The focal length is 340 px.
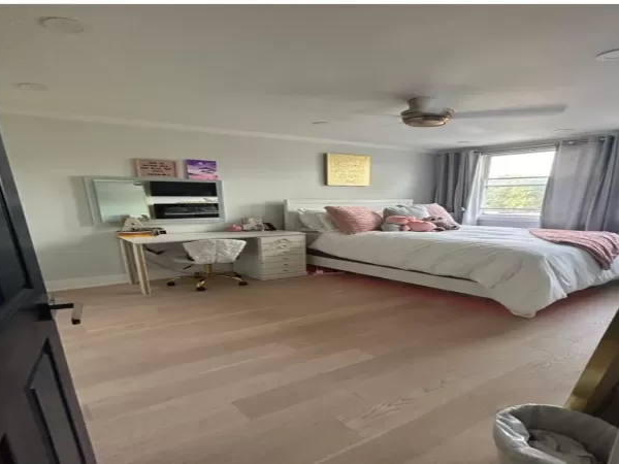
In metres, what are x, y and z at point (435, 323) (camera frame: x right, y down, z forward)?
(1.02, 0.73, 2.65)

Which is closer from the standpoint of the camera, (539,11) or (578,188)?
(539,11)

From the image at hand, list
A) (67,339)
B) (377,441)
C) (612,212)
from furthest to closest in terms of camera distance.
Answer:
(612,212), (67,339), (377,441)

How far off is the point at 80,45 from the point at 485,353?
9.87 feet

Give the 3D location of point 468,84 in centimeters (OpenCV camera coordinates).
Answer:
(122, -113, 252)

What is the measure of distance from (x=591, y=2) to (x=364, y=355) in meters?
2.13

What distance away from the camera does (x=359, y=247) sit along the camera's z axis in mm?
4067

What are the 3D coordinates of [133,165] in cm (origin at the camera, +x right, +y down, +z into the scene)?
(-201, -77, 405)

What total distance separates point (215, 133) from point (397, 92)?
255cm

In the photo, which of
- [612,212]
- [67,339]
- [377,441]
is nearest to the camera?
[377,441]

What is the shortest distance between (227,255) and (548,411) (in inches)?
125

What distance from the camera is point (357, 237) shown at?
13.6ft

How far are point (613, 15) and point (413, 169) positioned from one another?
184 inches

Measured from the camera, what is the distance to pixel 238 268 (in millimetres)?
4651

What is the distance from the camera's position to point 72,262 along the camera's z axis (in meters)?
3.88

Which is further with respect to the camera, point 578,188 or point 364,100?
point 578,188

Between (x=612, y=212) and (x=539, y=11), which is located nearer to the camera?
(x=539, y=11)

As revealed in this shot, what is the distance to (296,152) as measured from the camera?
499 centimetres

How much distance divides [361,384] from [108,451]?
116 centimetres

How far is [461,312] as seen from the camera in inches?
113

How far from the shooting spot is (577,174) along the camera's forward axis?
454 cm

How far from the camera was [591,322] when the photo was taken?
258 cm

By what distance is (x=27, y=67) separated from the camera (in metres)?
2.30
